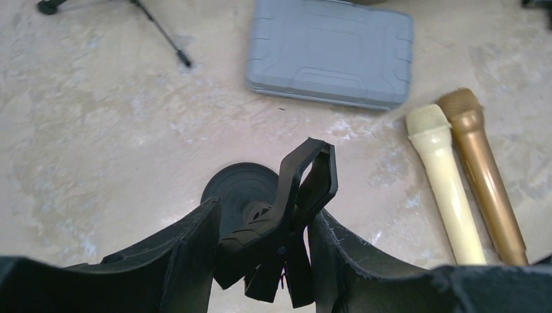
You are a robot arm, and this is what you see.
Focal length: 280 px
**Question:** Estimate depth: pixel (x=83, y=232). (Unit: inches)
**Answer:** 13.1 in

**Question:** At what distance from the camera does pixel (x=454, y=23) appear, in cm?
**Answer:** 39.4 cm

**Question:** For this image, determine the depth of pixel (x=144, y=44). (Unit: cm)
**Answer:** 36.1 cm

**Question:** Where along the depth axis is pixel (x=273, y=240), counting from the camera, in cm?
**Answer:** 12.5 cm

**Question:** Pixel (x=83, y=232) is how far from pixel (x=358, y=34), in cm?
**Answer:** 40.5 cm

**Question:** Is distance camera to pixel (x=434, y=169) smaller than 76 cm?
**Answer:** Yes

